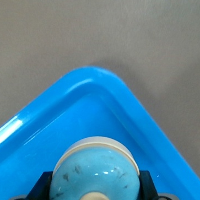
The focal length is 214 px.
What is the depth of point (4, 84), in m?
0.211
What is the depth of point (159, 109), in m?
0.217
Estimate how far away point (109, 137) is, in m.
0.215
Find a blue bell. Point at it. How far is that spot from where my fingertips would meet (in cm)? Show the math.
Where the fingertips would meet: at (95, 179), depth ~ 16.4 cm
Blue bell: at (94, 181), depth ~ 12.0 cm
Ahead = object depth - fingertip depth = 12.0 - 16.4 = -4.4 cm
Right of the fingertips ~ 0.3 cm
Down from the fingertips ~ -1.5 cm
Straight-line distance = sqrt(ahead**2 + right**2 + down**2) = sqrt((-4.4)**2 + 0.3**2 + (-1.5)**2) = 4.7 cm
